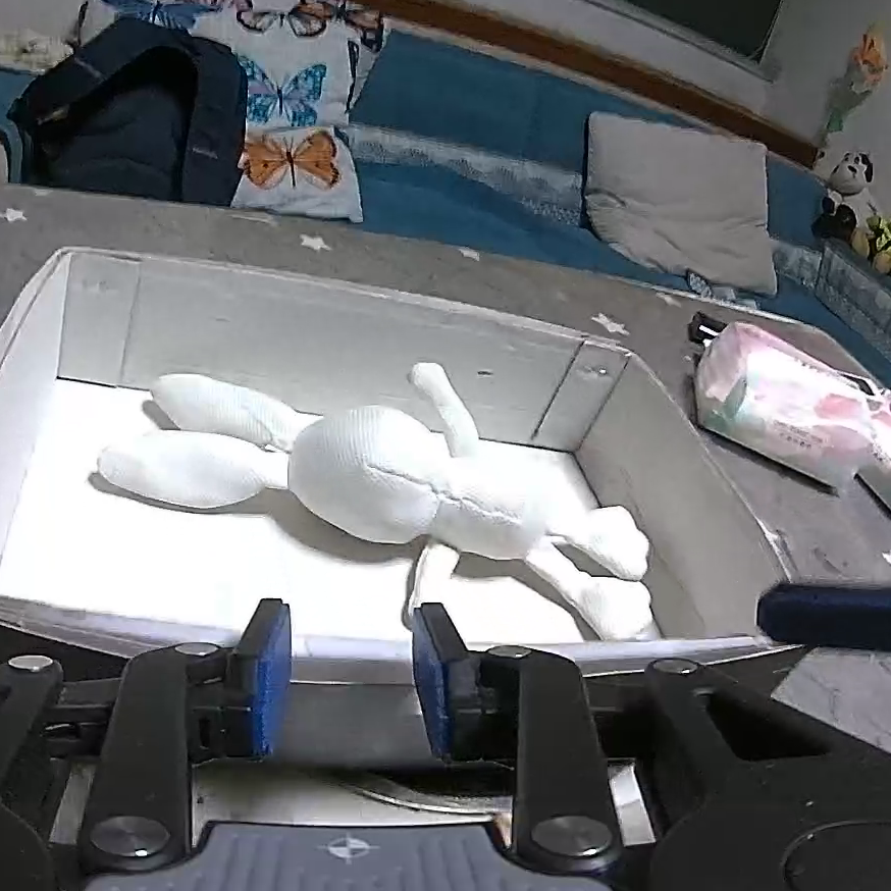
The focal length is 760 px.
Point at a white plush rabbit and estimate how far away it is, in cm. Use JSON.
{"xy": [366, 471], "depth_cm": 27.2}
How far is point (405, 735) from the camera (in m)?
0.20
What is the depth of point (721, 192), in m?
1.85
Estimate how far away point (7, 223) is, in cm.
45.8
